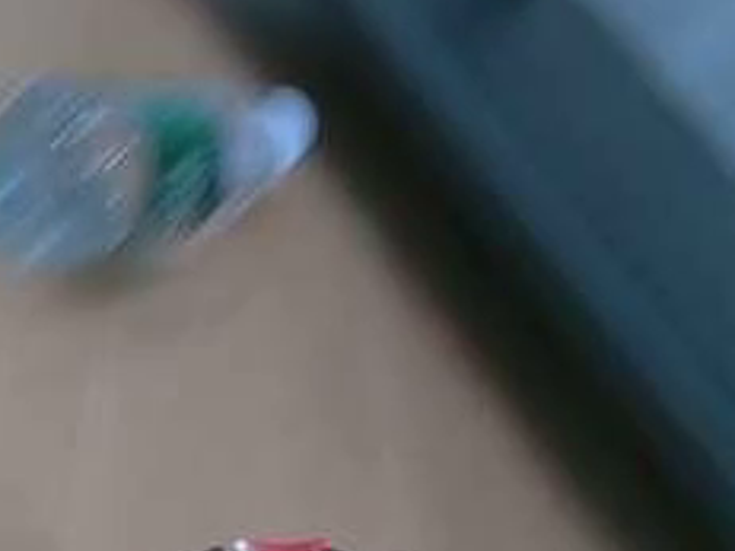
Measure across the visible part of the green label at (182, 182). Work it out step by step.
Physical size ~ 4.7 cm
Endpoints: (178, 96), (185, 233)
Apparent size = sqrt((185 - 178)**2 + (233 - 96)**2) = 137 px
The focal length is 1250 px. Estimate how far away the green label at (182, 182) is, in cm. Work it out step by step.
Depth = focal length * physical size / apparent size = 1250 * 4.7 / 137 = 42.9 cm
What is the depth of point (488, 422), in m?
0.556
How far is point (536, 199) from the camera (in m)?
0.535
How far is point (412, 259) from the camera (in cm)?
62.2
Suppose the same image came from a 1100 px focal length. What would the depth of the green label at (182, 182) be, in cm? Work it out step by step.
Depth = focal length * physical size / apparent size = 1100 * 4.7 / 137 = 37.7 cm
